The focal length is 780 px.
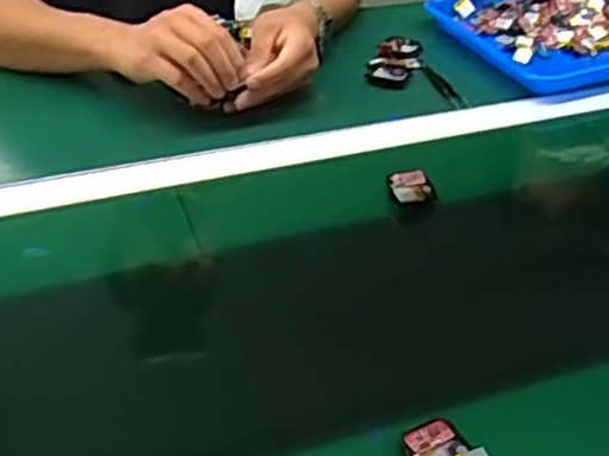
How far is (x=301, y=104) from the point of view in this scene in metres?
0.83

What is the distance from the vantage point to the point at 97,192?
2.323 ft

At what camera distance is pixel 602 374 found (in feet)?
2.24

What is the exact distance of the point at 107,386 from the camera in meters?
1.11

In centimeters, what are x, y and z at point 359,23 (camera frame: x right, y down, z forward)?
(7.0, -24.8, 97.9)

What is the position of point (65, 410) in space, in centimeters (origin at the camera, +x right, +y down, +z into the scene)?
(-32.4, 25.2, 108.0)

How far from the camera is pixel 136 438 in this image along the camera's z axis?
111.3 centimetres

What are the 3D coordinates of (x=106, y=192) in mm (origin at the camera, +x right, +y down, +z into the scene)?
(-174, -29, 713)

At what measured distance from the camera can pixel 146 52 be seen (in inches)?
29.10

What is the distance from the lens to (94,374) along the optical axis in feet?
3.62

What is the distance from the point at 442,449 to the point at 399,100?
0.46 m

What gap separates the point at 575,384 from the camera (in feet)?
2.31

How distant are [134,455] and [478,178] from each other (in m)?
0.81

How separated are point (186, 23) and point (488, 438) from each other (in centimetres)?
49.2

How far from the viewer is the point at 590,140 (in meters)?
1.28
